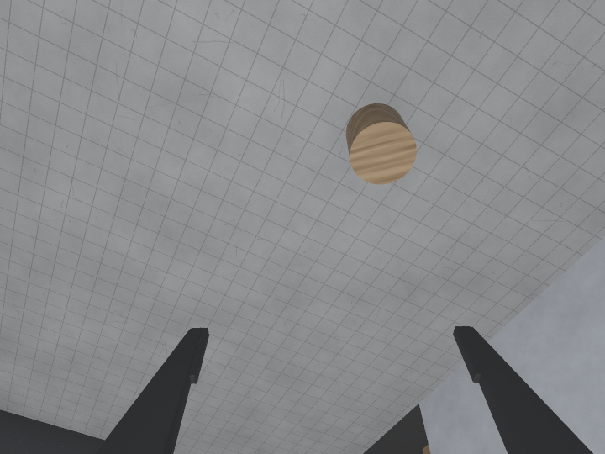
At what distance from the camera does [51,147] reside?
320mm

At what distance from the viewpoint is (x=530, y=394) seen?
4.64 inches

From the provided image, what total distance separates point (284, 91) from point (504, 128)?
0.550 ft

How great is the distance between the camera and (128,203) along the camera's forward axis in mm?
345

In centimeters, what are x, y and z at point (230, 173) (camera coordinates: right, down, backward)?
(-5.9, -4.4, -32.6)

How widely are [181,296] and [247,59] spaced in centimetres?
23.9

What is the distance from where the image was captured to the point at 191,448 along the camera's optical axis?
547 mm

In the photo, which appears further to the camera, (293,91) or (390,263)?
(390,263)

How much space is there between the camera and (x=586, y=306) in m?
0.638

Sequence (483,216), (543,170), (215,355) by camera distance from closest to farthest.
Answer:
(543,170)
(483,216)
(215,355)

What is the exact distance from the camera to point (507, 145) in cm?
30.5

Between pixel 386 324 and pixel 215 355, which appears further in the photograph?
pixel 215 355

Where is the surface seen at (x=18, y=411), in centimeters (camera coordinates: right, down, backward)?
(-37.1, 24.0, -51.6)

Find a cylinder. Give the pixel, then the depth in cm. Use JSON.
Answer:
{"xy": [380, 145], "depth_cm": 26.1}

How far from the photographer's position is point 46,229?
362mm

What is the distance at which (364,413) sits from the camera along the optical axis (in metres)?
0.490

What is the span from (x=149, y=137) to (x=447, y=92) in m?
0.228

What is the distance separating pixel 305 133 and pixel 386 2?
102 millimetres
